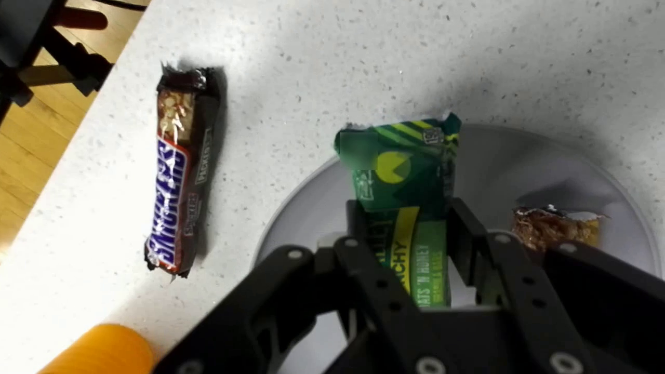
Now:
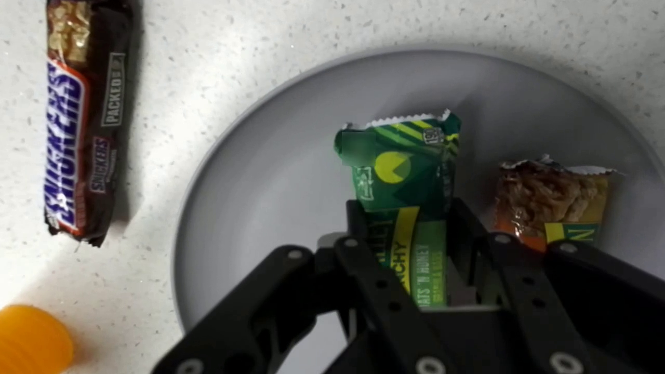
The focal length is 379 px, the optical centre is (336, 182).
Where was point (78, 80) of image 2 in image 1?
[183, 154]
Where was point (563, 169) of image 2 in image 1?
[564, 216]
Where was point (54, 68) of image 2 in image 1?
[164, 145]
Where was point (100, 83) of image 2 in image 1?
[197, 154]
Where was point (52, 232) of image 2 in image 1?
[150, 268]
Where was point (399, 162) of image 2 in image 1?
moved
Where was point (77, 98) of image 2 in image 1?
[181, 167]
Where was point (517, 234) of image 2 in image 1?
hidden
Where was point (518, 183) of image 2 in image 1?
[530, 226]
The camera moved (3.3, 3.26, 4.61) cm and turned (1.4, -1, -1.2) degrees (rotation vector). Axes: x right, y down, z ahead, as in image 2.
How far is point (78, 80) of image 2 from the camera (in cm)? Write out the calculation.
Match in image 1: (183, 154)
Lens distortion: small
Corrected for the turn = (183, 154) rotated by (-1.4, 1, 1.2) degrees = (191, 160)
Shift in x = 191 - 78 = 113 px
Pixels from centre = 191 - 336 = -145 px
Depth = (focal length * move right - pixels from centre * move ahead) / shift = (379 * 3.3 - (-145) * 4.61) / 113 = (1250.7 - (-668.45)) / 113 = 1919.15 / 113 = 17.0 cm
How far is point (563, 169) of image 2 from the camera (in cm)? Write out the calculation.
Match in image 1: (564, 216)
Lens distortion: small
Corrected for the turn = (564, 216) rotated by (-1.4, 1, 1.2) degrees = (573, 231)
Shift in y = 231 - 169 = 62 px
Pixels from centre = 231 - 182 = 49 px
Depth = (focal length * move down - pixels from centre * move ahead) / shift = (379 * 3.26 - 49 * 4.61) / 62 = (1235.54 - 225.89) / 62 = 1009.65 / 62 = 16.3 cm
